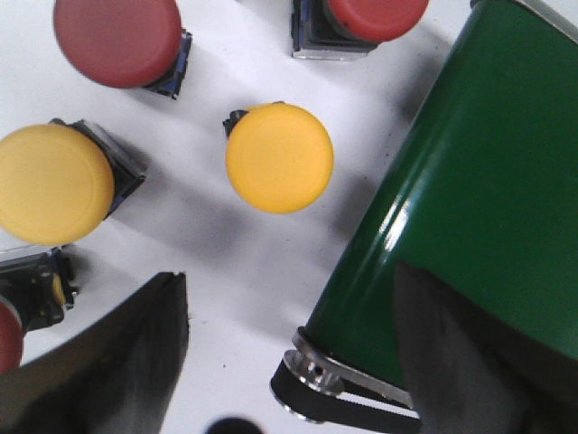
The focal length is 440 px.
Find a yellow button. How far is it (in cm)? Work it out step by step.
Location: (57, 183)
Edge pixels: (56, 125), (56, 244)
Apparent span = 244 - 125 = 119 px
True span ≈ 3.8 cm
Distance from the camera = focal length · true span / apparent span = 440 · 3.8 / 119 = 14.1 cm
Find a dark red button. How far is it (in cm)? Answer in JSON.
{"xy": [11, 329], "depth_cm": 14.5}
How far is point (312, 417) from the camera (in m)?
0.171
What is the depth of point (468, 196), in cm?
17.4
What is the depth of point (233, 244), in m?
0.230
